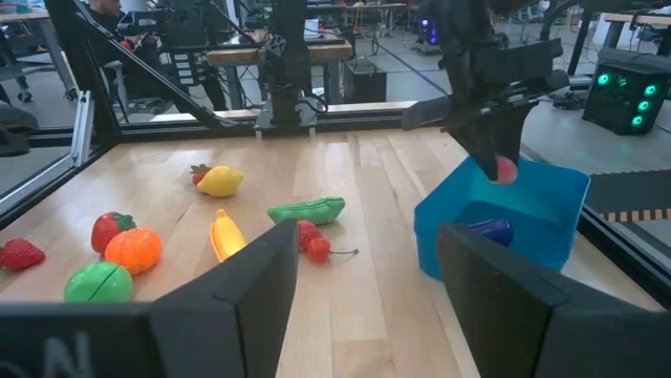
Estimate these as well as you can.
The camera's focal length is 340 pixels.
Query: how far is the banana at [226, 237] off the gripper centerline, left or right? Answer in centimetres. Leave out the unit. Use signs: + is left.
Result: 12.4
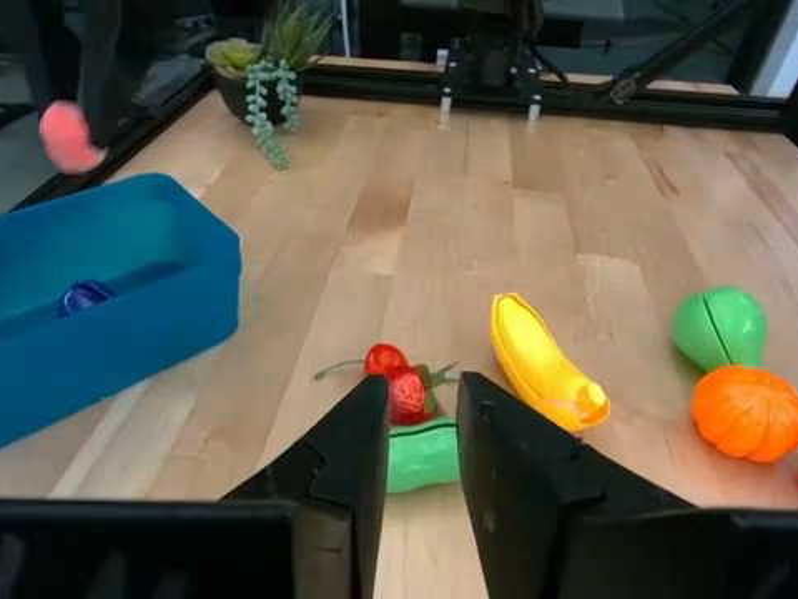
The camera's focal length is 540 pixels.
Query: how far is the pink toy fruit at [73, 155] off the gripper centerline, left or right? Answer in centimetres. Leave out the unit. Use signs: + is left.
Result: 15.3
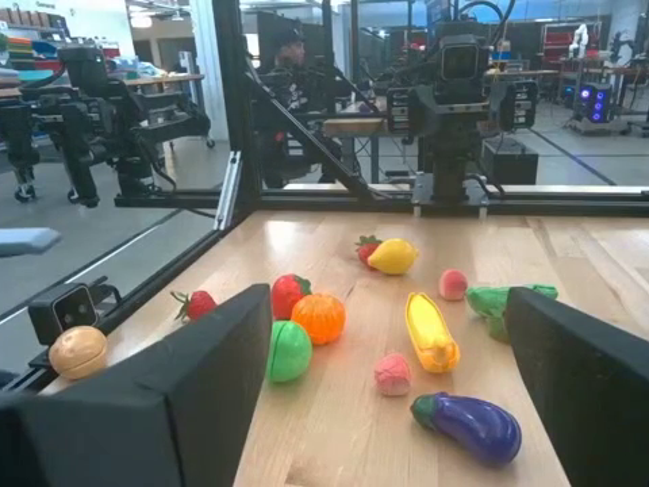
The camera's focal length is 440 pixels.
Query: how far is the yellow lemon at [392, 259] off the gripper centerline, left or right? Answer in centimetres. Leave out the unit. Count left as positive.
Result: -4.2
